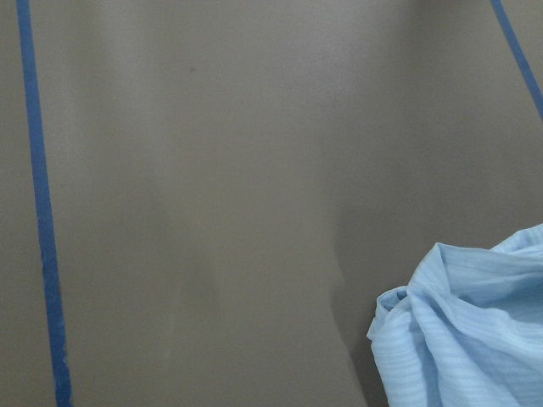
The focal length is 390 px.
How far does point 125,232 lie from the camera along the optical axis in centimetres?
27.5

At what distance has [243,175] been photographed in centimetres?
29.2

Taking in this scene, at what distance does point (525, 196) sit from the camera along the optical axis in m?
0.308

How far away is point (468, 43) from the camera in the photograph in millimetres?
340

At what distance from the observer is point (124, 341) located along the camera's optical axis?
25.7 cm

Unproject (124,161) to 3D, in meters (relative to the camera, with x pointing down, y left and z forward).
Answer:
(-0.032, 0.107, 0.288)

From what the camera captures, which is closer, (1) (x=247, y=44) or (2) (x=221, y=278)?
(2) (x=221, y=278)

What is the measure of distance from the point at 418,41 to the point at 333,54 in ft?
0.253

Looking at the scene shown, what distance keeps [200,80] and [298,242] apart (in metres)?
0.147

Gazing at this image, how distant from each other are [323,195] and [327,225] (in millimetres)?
23

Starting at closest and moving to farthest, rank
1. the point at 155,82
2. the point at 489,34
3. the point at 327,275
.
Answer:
the point at 327,275 → the point at 155,82 → the point at 489,34

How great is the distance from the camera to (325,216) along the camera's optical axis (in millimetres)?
289

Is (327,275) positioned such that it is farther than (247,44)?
No

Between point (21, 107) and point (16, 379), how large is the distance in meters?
0.189

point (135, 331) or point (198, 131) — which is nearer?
point (135, 331)

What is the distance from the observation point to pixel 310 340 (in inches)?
10.49

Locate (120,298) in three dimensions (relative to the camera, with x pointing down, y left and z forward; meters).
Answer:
(0.062, 0.101, 0.263)

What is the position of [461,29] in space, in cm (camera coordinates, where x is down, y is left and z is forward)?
(-15.4, -16.6, 34.3)

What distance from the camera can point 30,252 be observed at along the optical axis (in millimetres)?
266

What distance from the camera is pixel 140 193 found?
0.283 meters

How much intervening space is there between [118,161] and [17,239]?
0.085 meters

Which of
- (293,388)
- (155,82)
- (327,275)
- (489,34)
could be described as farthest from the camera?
(489,34)

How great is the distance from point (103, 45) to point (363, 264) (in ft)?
0.855
